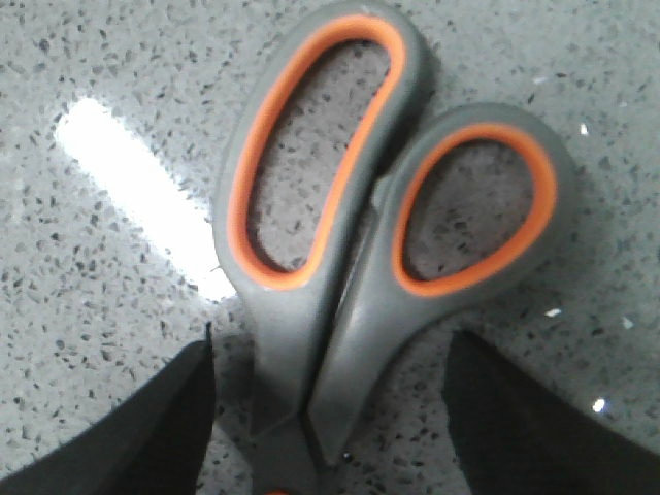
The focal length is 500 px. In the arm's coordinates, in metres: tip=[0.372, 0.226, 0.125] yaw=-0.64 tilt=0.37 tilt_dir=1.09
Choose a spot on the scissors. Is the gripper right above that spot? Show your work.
Scissors: at (328, 335)
Going straight down, the gripper lands at: (336, 373)
Offset right in the picture ~ -0.002 m
Offset up in the picture ~ 0.009 m
Picture right, in the arm's axes = (cos(yaw), sin(yaw)) = (cos(-0.64), sin(-0.64)) = (0.802, -0.597)
Picture up, in the arm's axes = (-sin(yaw), cos(yaw)) = (0.597, 0.802)
Move = offset right * picture right + offset up * picture up = -0.002 * (0.802, -0.597) + 0.009 * (0.597, 0.802) = (0.004, 0.008) m
Goal = tip + move = (0.372, 0.226) + (0.004, 0.008) = (0.376, 0.234) m
Distance to move = sqrt(0.004**2 + 0.008**2) = 0.009 m
Lined up (within 0.02 m)? 0.009 < 0.02, so yes
